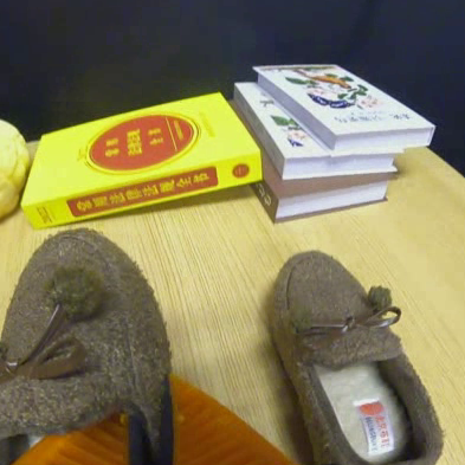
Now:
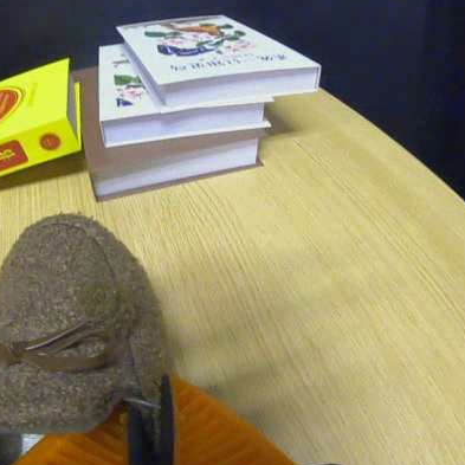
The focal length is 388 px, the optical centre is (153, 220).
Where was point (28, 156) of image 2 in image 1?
[219, 181]
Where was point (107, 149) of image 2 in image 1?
[283, 181]
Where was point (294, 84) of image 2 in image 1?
[416, 139]
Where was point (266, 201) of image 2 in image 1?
[400, 230]
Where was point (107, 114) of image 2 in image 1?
[287, 152]
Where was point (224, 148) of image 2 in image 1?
[365, 186]
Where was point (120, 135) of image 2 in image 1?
[294, 170]
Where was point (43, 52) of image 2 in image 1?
[187, 82]
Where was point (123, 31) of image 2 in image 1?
[263, 73]
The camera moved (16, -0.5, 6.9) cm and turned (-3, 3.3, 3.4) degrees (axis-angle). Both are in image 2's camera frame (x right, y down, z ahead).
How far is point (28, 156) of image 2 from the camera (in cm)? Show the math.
Match in image 1: (219, 181)
Lens distortion: too large to triangulate
Estimated depth ≈ 34.8 cm
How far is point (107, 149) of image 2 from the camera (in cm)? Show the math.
Match in image 1: (283, 181)
Lens distortion: too large to triangulate
Estimated depth ≈ 34.8 cm
